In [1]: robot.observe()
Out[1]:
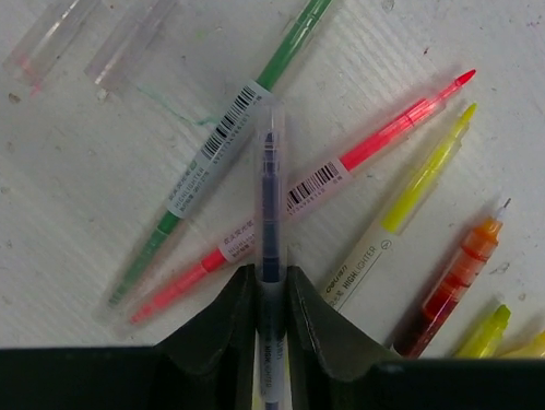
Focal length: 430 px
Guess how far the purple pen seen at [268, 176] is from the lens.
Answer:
12.9 cm
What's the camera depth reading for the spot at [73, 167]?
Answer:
13.9 cm
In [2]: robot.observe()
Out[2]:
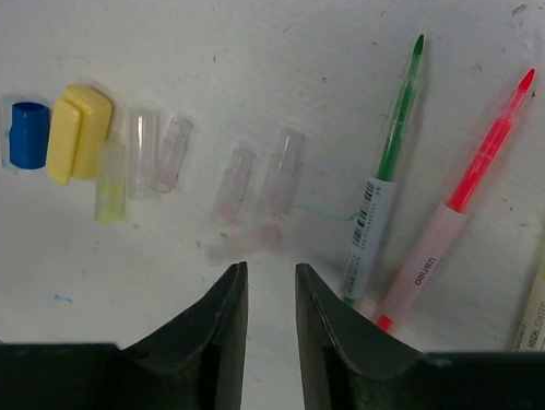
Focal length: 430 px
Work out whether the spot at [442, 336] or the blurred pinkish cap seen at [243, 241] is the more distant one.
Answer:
the blurred pinkish cap seen at [243, 241]
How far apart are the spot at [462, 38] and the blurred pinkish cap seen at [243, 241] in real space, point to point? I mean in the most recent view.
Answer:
11.2 cm
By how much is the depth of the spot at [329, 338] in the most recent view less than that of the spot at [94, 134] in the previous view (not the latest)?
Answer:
5.0 cm
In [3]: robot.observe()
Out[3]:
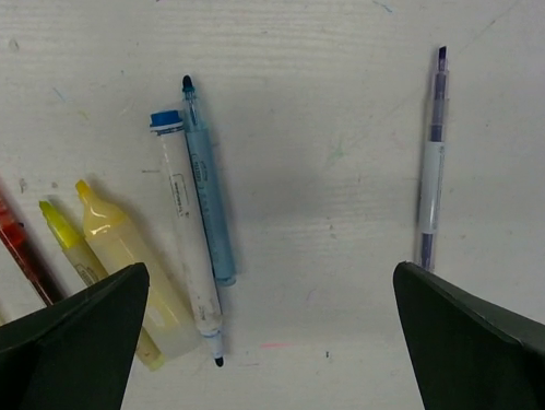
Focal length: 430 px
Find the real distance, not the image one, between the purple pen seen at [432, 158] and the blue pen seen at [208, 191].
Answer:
11.5 cm
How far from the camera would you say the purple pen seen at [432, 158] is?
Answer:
22.1 cm
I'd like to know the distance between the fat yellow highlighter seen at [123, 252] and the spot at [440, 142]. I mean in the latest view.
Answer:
16.8 cm
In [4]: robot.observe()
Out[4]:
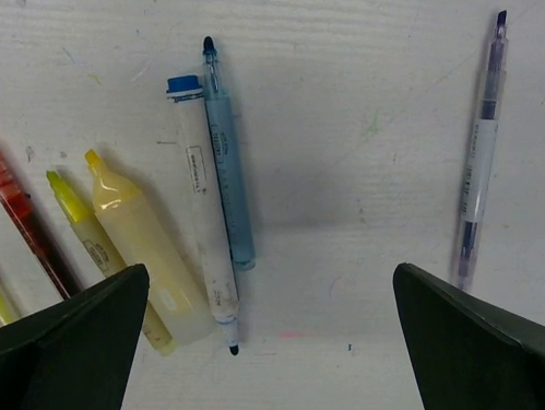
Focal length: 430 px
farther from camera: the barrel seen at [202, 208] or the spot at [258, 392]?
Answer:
the spot at [258, 392]
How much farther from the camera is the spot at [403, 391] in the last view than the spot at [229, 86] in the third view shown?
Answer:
3.8 cm
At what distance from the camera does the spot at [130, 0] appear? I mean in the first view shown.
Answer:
12.0 cm
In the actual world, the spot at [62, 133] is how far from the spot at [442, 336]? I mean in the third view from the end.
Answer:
17.7 cm
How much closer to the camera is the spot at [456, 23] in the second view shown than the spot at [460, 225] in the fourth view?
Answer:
8.7 cm
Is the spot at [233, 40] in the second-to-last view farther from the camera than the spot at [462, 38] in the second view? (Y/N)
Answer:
Y
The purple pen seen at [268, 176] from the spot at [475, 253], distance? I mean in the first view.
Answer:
7.2 cm
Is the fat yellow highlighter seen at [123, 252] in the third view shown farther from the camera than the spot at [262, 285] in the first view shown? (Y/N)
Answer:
Y
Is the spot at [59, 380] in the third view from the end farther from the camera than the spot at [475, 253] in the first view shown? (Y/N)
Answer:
N
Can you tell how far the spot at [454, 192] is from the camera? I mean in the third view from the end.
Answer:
13.7 cm
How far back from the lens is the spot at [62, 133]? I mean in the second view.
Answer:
18.8 cm
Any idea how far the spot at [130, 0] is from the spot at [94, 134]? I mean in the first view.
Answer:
4.2 cm
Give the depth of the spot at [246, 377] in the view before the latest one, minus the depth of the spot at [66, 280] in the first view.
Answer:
9.3 cm
